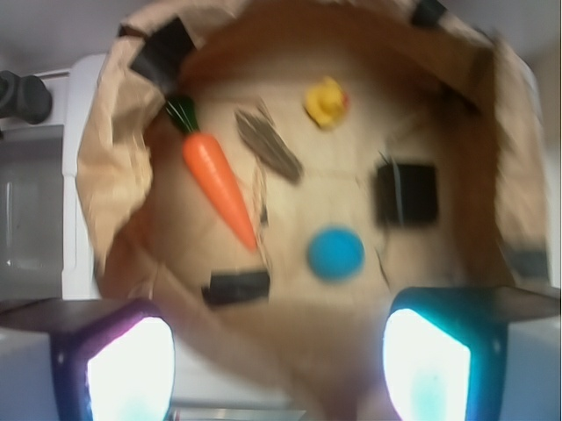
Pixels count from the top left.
Which sits closer to the camera, the spot at (256, 147) or the spot at (494, 243), in this frame?
1: the spot at (256, 147)
2: the spot at (494, 243)
2
Which sits closer to the camera, the spot at (393, 49) or the spot at (531, 132), in this frame?
1: the spot at (531, 132)
2: the spot at (393, 49)
1
Which sits closer to the camera, the spot at (427, 193) or the spot at (510, 117), in this frame?
1: the spot at (510, 117)
2: the spot at (427, 193)
1
Between the spot at (510, 117) and the spot at (393, 49), what's the distance?
1: 11.4 cm
2: 21.8 cm
1
